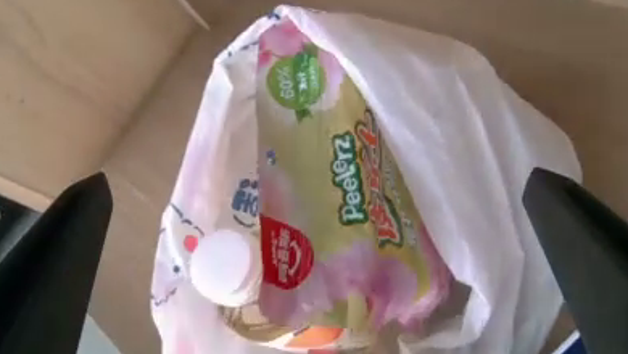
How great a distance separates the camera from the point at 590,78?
1.354ft

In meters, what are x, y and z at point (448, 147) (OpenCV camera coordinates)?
(0.071, -0.015, 0.290)

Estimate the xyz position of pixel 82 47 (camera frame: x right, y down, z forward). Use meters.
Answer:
(-0.235, -0.131, 0.526)

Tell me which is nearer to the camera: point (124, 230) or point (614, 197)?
point (614, 197)

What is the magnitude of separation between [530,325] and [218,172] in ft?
0.665

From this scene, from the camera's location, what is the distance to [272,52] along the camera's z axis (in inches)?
11.78

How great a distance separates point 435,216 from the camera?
0.973ft

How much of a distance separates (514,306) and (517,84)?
199mm

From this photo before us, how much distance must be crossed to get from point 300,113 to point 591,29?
0.271 meters

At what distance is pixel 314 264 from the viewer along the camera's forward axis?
0.258 meters

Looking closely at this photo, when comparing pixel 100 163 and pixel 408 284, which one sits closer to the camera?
pixel 408 284

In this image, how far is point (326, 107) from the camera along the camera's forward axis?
28.9 cm

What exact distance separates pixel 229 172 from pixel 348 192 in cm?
7.7

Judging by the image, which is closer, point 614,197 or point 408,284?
point 408,284

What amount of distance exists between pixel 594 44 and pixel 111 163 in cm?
48.5

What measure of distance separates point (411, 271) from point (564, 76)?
232 millimetres

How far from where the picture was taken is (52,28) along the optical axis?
1.630 ft

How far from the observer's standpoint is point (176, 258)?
0.320m

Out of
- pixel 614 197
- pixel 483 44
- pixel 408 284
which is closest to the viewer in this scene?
pixel 408 284

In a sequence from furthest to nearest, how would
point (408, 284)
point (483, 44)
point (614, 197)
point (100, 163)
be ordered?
1. point (100, 163)
2. point (483, 44)
3. point (614, 197)
4. point (408, 284)

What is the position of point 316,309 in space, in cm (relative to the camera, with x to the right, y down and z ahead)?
(0.1, 6.4, 25.0)

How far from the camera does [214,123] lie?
1.053ft

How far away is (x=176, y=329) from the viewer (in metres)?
0.316
